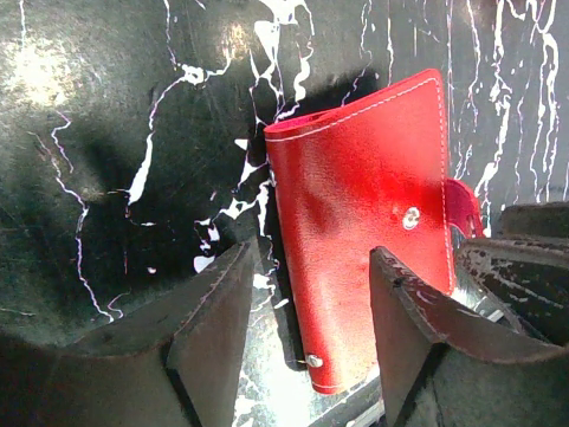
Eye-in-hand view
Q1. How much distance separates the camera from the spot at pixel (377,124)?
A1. Around 150 millimetres

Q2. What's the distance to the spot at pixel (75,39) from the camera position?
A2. Around 110 millimetres

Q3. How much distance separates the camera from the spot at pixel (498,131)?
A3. Around 229 millimetres

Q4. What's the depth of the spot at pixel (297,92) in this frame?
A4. Around 150 millimetres

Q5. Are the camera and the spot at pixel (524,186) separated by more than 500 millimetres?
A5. No

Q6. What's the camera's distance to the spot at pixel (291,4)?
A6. Around 140 millimetres

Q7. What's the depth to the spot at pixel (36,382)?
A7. Around 45 millimetres

